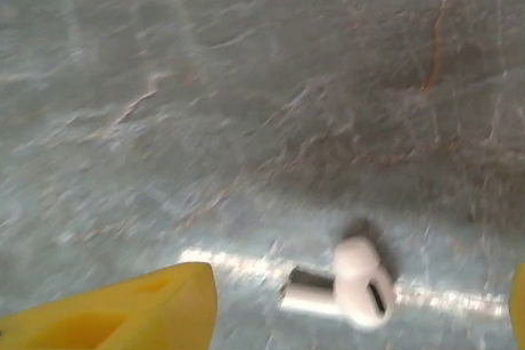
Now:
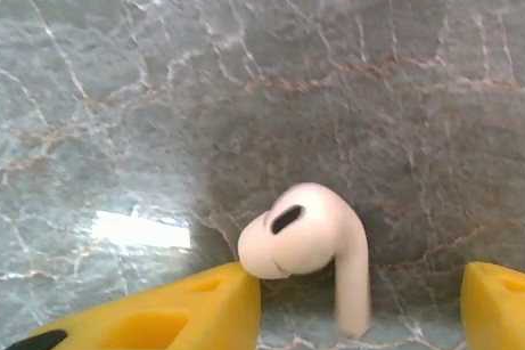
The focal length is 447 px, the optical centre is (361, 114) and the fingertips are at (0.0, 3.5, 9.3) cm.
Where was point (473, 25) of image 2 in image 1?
[516, 115]
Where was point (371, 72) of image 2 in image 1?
[443, 149]
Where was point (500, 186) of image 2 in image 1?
out of view
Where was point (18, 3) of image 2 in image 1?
[206, 105]
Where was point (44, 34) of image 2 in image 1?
[221, 125]
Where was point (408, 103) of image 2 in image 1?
[470, 170]
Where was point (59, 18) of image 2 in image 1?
[232, 114]
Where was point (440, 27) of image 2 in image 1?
[492, 117]
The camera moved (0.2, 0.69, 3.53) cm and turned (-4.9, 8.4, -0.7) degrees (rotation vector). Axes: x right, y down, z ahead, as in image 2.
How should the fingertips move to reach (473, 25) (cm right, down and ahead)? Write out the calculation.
Same point in image 1: (516, 115)
Lens distortion: small
With the camera's turn undone = (516, 115) rotated by (4.9, -8.4, 0.7) degrees = (446, 79)
Shift in y = 79 - 25 = 54 px
Pixels from centre = 79 - 114 = -35 px
Depth = (focal length × move down - pixels from centre × move ahead) / shift = (447 × 0.69 - (-35) × 3.53) / 54 = (308.43 - (-123.55)) / 54 = 431.98 / 54 = 8.0 cm
Right of the camera = (x - centre x) × depth / focal length = (473 - 361) × 8.0 / 447 = 2.0 cm
Down from the camera = (y - centre y) × depth / focal length = (25 - 114) × 8.0 / 447 = -1.6 cm
From the fingertips = (right, down, depth) - fingertips = (2.0, -1.6, 8.0) - (0.0, 3.5, 9.3) = (2.0, -5.1, -1.3) cm
Between the fingers? no
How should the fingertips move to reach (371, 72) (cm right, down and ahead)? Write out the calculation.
Same point in image 1: (443, 149)
Lens distortion: small
With the camera's turn undone = (443, 149) rotated by (4.9, -8.4, 0.7) degrees = (376, 111)
Shift in y = 111 - 72 = 39 px
Pixels from centre = 111 - 114 = -3 px
Depth = (focal length × move down - pixels from centre × move ahead) / shift = (447 × 0.69 - (-3) × 3.53) / 39 = (308.43 - (-10.59)) / 39 = 319.02 / 39 = 8.2 cm
Right of the camera = (x - centre x) × depth / focal length = (371 - 361) × 8.2 / 447 = 0.2 cm
Down from the camera = (y - centre y) × depth / focal length = (72 - 114) × 8.2 / 447 = -0.8 cm
From the fingertips = (right, down, depth) - fingertips = (0.2, -0.8, 8.2) - (0.0, 3.5, 9.3) = (0.2, -4.3, -1.1) cm
Between the fingers? no
